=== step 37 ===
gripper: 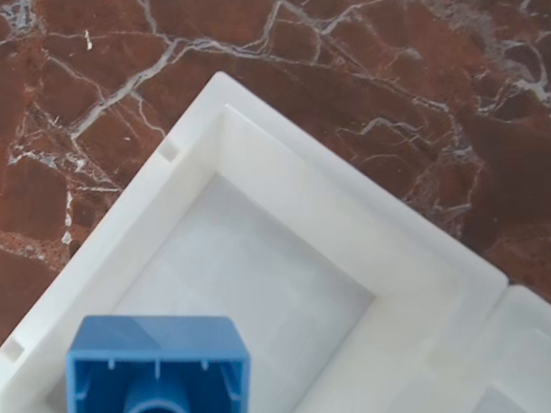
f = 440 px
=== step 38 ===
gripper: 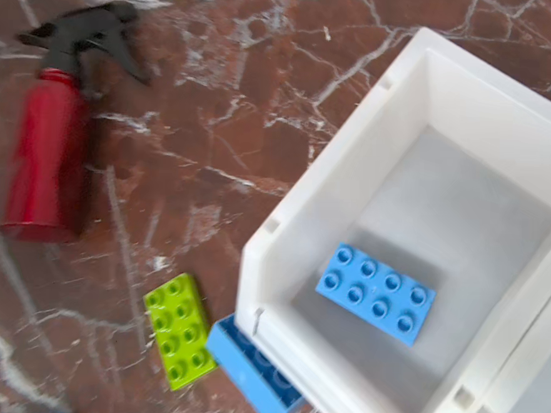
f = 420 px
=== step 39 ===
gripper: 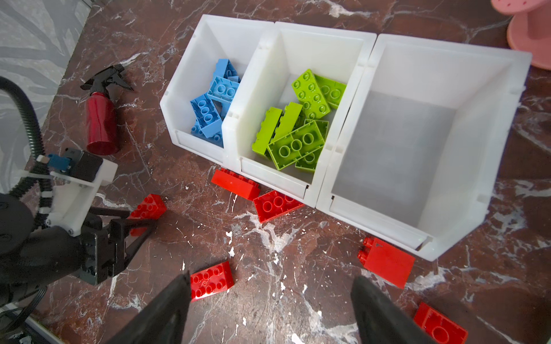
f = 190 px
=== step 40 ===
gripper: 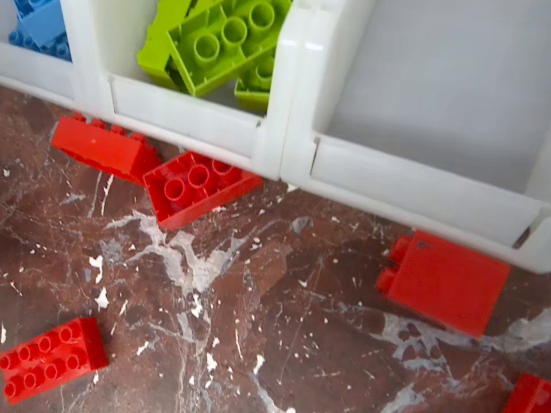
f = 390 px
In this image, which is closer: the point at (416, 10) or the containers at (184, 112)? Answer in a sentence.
Of the point at (416, 10) and the containers at (184, 112), the shallower in depth is the containers at (184, 112).
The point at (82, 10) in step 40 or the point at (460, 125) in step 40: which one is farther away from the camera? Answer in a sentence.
For the point at (82, 10) in step 40 versus the point at (460, 125) in step 40, the deeper object is the point at (460, 125) in step 40.
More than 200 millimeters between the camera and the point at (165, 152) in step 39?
Yep
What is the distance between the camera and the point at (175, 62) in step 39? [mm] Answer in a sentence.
Looking through the camera, the point at (175, 62) in step 39 is about 396 millimeters away.
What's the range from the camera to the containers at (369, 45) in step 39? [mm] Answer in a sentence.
Seen from the camera, the containers at (369, 45) in step 39 lies at a depth of 201 millimeters.
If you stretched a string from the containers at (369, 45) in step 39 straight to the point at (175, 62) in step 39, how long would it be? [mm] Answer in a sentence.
The segment joining the containers at (369, 45) in step 39 and the point at (175, 62) in step 39 has a length of 364 millimeters.
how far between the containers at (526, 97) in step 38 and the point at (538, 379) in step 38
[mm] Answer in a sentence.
The containers at (526, 97) in step 38 and the point at (538, 379) in step 38 sit about 142 millimeters from each other.
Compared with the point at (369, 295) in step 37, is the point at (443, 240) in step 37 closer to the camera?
Yep
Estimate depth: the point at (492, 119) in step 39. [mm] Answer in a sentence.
The point at (492, 119) in step 39 appears at a camera distance of 162 millimeters.
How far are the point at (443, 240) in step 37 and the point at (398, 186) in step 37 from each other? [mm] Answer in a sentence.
The vector from the point at (443, 240) in step 37 to the point at (398, 186) in step 37 has a length of 90 millimeters.
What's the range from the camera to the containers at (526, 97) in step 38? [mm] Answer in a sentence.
Measured from the camera, the containers at (526, 97) in step 38 is 182 millimeters away.
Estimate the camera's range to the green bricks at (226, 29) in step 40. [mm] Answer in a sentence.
The photo places the green bricks at (226, 29) in step 40 at a depth of 207 millimeters.
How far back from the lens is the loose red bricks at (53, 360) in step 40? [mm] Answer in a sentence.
The distance from the camera to the loose red bricks at (53, 360) in step 40 is 211 millimeters.
